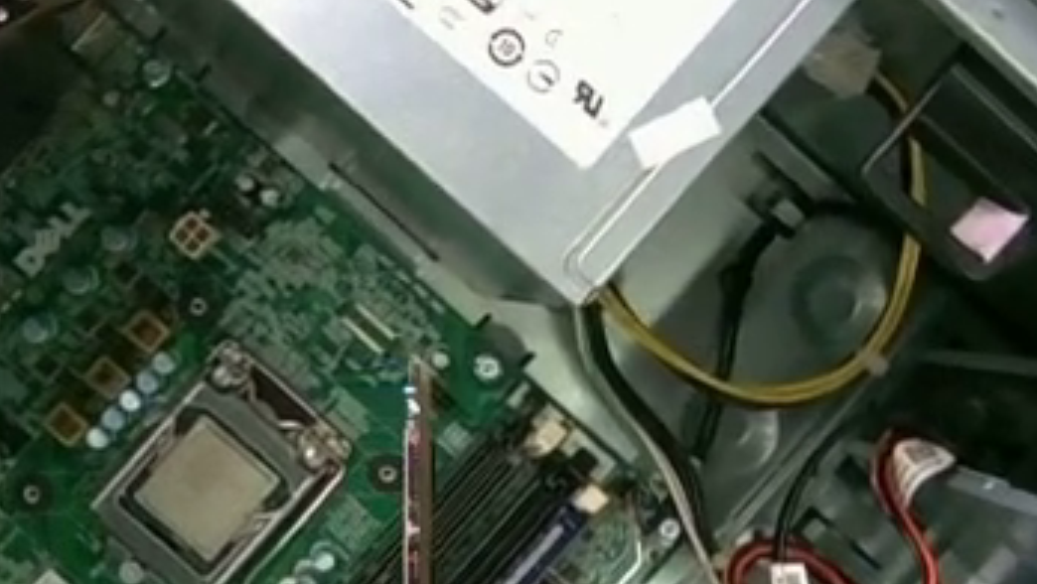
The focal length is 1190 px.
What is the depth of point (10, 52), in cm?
27.7
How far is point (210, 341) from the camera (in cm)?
35.1
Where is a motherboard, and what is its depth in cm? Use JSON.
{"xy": [61, 555], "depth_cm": 35.2}
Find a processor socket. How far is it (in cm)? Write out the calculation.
Position in the image: (239, 460)
Opposite edges: (150, 570), (296, 394)
Size in the image = sqrt((296 - 150)^2 + (570 - 394)^2) = 229 px
Physical size ≈ 6.7 cm
Depth = focal length * physical size / size in the image = 1190 * 6.7 / 229 = 34.8 cm
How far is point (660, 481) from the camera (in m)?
0.350
